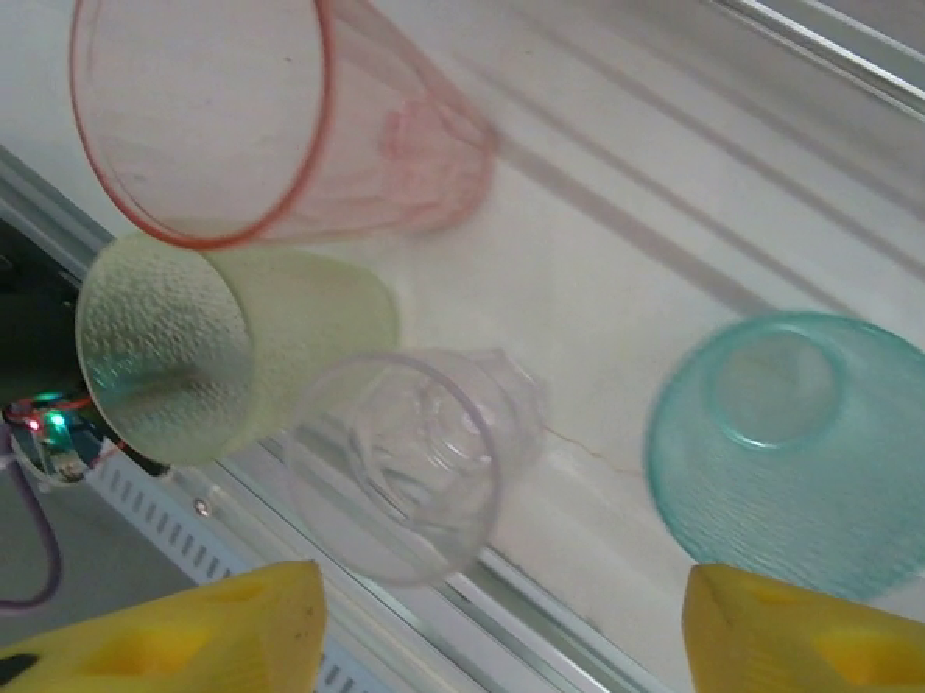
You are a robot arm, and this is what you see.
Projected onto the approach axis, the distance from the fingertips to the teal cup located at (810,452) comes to 6 centimetres.
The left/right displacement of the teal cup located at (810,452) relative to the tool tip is 8 centimetres right.
